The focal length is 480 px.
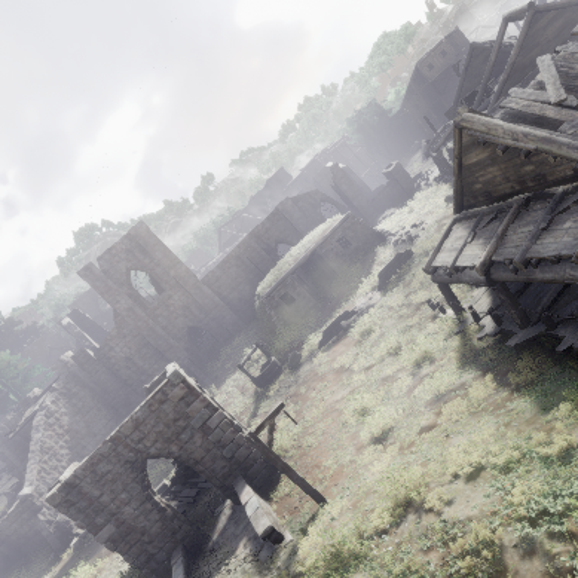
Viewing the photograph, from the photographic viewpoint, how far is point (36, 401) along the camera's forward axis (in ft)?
117

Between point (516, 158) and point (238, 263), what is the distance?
92.6 feet

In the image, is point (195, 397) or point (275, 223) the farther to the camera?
point (275, 223)

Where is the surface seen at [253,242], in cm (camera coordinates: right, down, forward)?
(-264, -346, 3975)

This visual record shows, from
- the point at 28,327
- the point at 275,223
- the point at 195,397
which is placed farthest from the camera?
the point at 28,327

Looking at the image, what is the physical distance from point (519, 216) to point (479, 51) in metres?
30.1

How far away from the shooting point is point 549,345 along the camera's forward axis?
13310 mm

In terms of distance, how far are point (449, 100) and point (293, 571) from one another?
7480 cm

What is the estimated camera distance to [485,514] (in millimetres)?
9165

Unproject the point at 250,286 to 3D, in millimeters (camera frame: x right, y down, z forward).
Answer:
(-2938, -13, 39706)

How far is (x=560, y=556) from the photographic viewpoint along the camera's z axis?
740 cm

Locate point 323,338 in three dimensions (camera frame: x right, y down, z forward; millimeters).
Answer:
(2013, 2862, 26609)

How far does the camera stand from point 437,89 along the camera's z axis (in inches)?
2843

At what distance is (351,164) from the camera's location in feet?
218

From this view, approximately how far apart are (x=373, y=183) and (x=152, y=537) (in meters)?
61.3

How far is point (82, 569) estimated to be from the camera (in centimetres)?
2244

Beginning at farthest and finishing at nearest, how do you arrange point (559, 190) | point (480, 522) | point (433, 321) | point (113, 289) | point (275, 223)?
point (275, 223), point (113, 289), point (433, 321), point (559, 190), point (480, 522)

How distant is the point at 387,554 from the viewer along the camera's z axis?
982 centimetres

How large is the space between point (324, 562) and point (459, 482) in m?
3.74

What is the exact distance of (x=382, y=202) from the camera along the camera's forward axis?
43.1 metres

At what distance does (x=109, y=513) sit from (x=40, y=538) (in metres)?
16.3

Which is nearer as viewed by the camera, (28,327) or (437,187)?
(437,187)

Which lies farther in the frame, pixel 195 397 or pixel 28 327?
pixel 28 327
